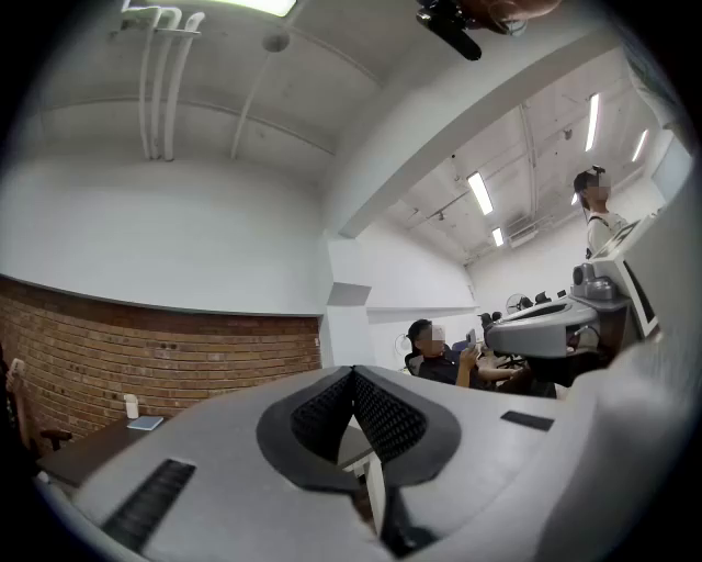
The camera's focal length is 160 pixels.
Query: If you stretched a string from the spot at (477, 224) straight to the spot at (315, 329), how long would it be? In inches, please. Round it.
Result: 173 in.
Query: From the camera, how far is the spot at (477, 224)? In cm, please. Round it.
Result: 341 cm.
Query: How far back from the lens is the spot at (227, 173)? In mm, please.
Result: 1242 mm.
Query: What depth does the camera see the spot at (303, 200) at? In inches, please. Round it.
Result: 69 in.
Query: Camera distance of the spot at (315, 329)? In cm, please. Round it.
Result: 138 cm.
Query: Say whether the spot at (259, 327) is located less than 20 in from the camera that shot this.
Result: No.
